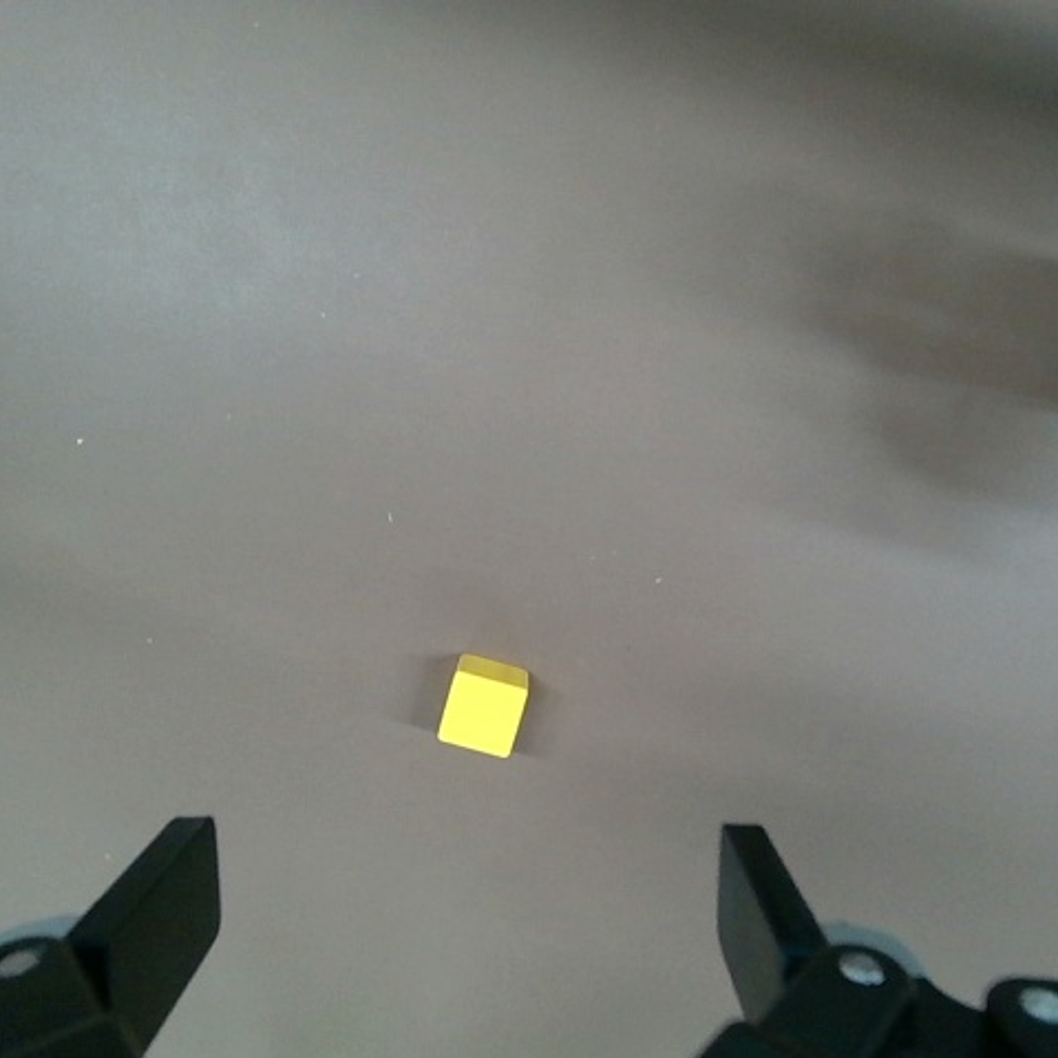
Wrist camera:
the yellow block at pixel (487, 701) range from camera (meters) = 0.571
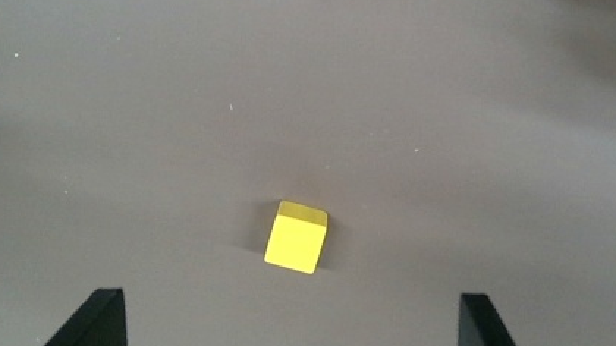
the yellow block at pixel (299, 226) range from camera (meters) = 0.548
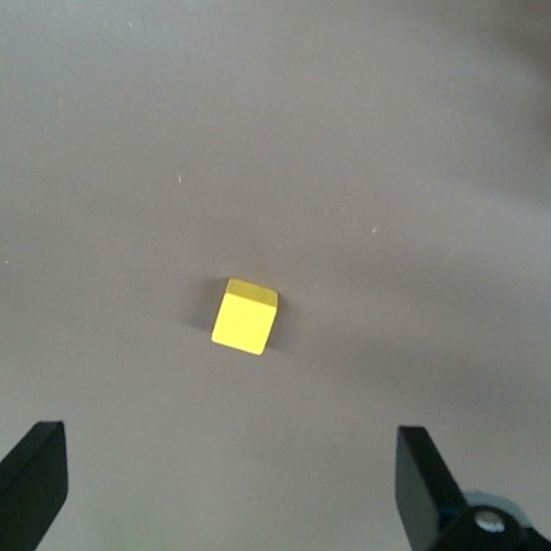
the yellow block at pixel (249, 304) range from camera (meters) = 0.521
